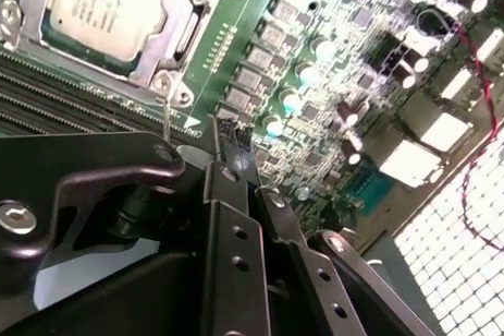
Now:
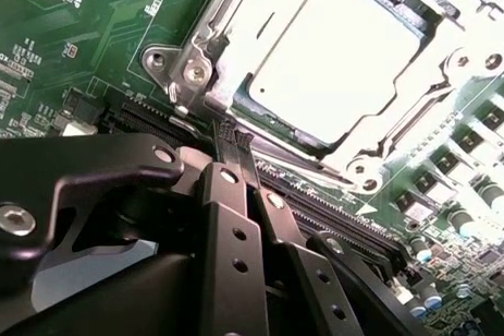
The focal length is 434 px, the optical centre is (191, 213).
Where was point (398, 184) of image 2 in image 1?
[209, 96]
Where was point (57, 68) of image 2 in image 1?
out of view
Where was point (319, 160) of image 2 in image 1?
[128, 78]
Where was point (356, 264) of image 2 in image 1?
on the gripper
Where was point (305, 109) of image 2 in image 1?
[99, 34]
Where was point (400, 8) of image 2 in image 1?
out of view
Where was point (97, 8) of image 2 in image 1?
out of view
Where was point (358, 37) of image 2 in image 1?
out of view
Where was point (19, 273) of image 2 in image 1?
on the gripper
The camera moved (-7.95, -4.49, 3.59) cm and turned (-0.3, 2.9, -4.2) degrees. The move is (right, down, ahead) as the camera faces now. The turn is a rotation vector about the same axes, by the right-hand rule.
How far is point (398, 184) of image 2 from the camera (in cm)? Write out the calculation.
Match in image 1: (209, 96)
Lens distortion: small
Corrected for the turn = (209, 96) rotated by (0.3, -2.9, 4.2) degrees = (196, 95)
Parallax in x = 196 - 398 = -202 px
Pixels from centre = 196 - 191 = 5 px
Depth = (focal length * move right - pixels from centre * move ahead) / parallax = (434 * (-7.95) - 5 * 3.59) / (-202) = (-3450.3 - 17.95) / (-202) = -3468.25 / (-202) = 17.2 cm
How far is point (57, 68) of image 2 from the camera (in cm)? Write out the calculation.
Match in image 1: out of view, so can't triangulate
Estimated depth ≈ 14.2 cm
